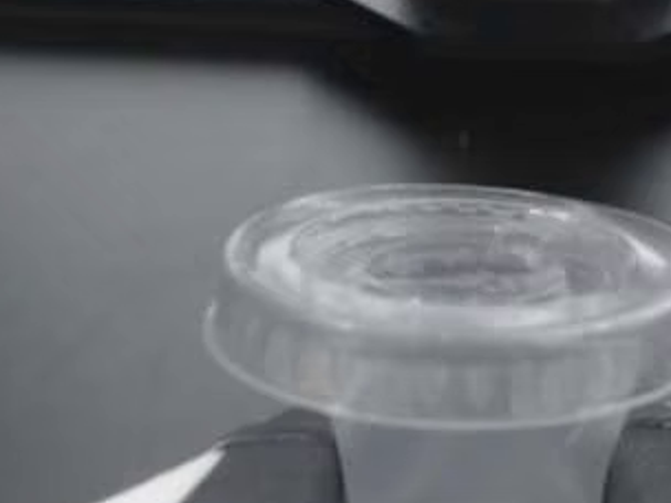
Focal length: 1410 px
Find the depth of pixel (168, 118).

approximately 0.504 m

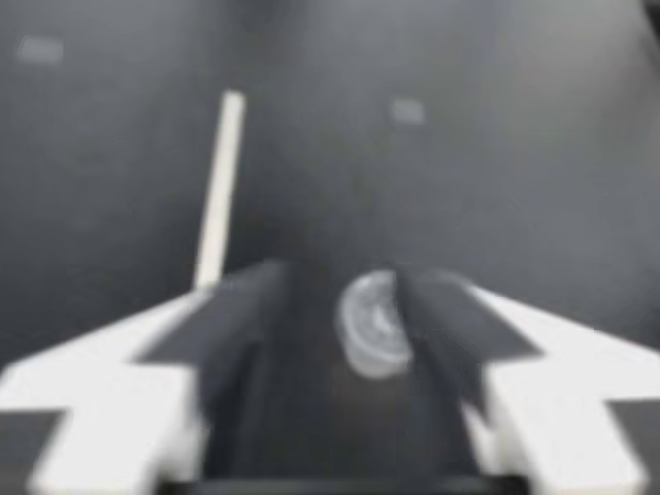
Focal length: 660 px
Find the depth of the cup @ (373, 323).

approximately 0.274 m

